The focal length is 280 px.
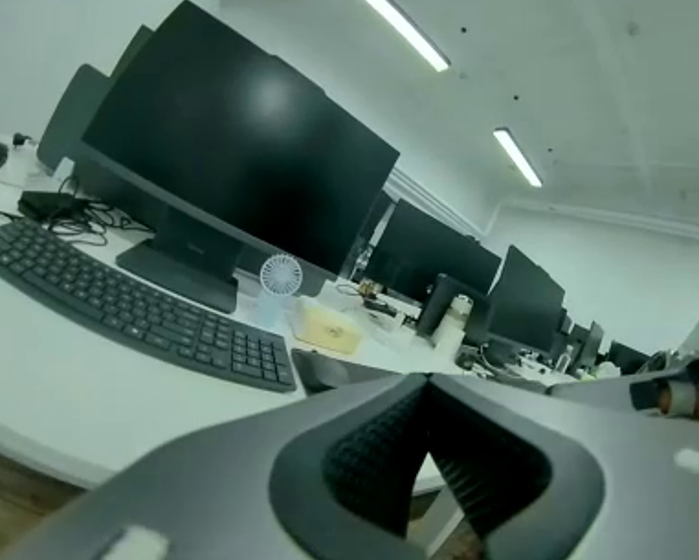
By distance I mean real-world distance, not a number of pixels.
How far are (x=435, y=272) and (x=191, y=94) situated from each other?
1.087m

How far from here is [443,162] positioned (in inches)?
149.56

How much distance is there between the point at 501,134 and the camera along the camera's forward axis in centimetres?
260.3

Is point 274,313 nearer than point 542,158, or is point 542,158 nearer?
point 274,313

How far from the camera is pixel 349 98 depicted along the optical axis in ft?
9.860

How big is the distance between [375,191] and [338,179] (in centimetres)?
8.6

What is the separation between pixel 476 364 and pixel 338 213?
71.6cm

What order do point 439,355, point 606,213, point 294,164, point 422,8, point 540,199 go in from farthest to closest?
point 540,199 > point 606,213 > point 422,8 > point 439,355 > point 294,164

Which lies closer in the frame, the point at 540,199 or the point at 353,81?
the point at 353,81

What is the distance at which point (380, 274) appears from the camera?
119.1 centimetres

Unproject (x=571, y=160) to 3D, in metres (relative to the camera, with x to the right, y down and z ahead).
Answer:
(3.028, -1.625, 2.795)

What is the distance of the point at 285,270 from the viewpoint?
1.609ft

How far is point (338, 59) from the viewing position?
2789 mm

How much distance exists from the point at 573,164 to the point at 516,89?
4.849ft

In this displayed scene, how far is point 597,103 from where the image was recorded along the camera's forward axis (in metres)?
1.769

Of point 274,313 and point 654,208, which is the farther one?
point 654,208

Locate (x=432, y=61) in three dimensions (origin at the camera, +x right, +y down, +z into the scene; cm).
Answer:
(69.9, -211.5, 209.7)

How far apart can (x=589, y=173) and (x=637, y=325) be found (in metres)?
2.242

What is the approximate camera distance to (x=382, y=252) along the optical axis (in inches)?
46.12

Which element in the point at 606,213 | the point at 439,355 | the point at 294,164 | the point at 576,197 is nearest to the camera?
the point at 294,164

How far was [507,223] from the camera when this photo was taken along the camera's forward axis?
4187 mm

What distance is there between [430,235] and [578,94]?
8.896 feet

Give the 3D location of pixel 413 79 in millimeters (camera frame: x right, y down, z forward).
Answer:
(756, -2725, 3114)
